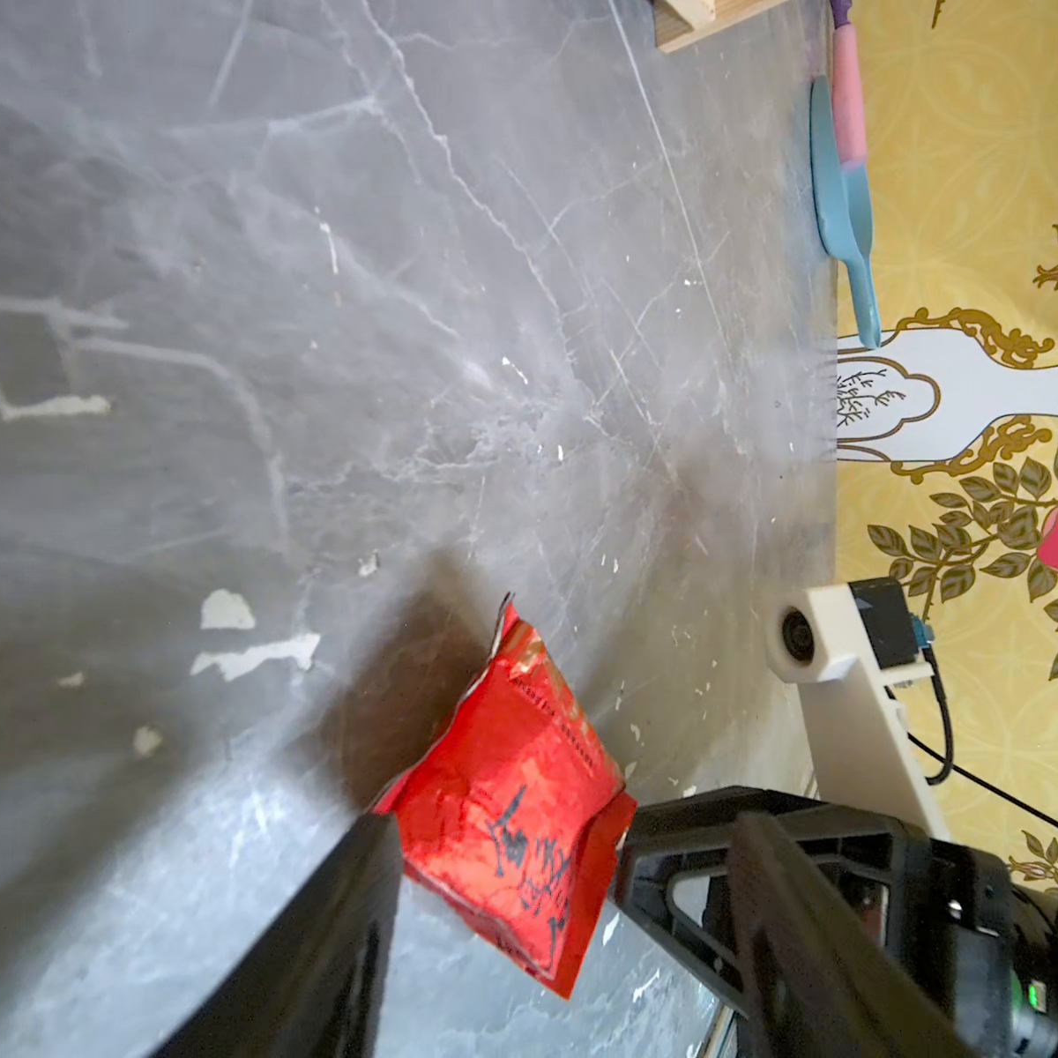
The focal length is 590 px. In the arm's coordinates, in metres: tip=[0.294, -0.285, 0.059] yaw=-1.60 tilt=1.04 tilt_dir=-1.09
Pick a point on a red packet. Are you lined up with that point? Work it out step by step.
Red packet: pixel (512, 809)
Spot straight below the gripper: (340, 762)
Offset right in the picture ≈ 0.029 m
Offset up in the picture ≈ -0.016 m
Picture right, in the arm's axes = (cos(yaw), sin(yaw)) = (cos(-1.60), sin(-1.60)) = (-0.029, -1.000)
Picture up, in the arm's axes = (-sin(yaw), cos(yaw)) = (1.000, -0.029)
Move = offset right × picture right + offset up × picture up = 0.029 × (-0.029, -1.000) + (-0.016) × (1.000, -0.029) = (-0.017, -0.029) m
New position = tip + move = (0.294, -0.285) + (-0.017, -0.029) = (0.277, -0.314) m
Length of the move = √((-0.017)² + (-0.029)²) = 0.034 m
Lined up (within 0.02 m)? 0.034 ≥ 0.02, so no
